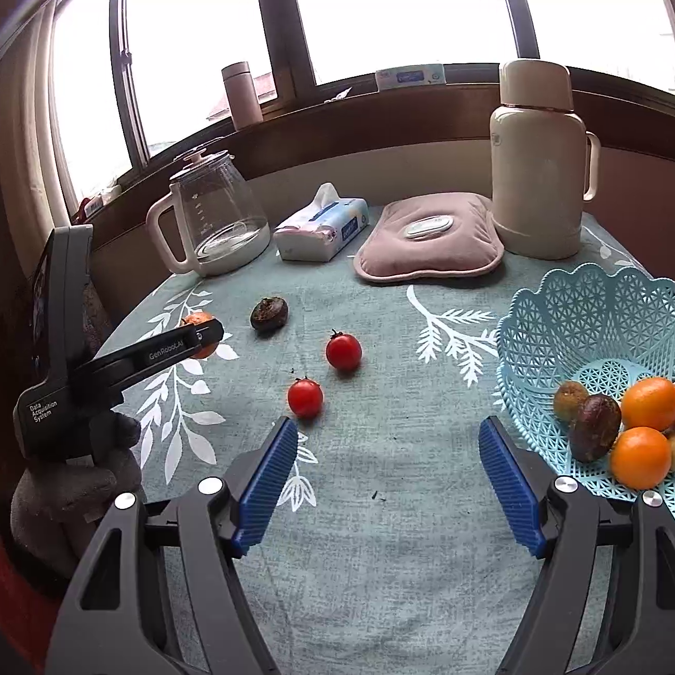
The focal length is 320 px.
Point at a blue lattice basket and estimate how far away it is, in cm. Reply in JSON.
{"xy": [596, 322], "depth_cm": 22.6}
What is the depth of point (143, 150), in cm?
62.0
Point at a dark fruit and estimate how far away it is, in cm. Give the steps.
Pixel: (269, 312)
Edge pixels: (251, 327), (286, 302)
Size in the image = sqrt((286 - 251)**2 + (327 - 302)**2) = 43 px
True size ~ 4.5 cm
Distance = focal length * true size / size in the image = 320 * 4.5 / 43 = 33.5 cm
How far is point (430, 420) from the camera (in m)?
0.21
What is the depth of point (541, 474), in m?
0.08
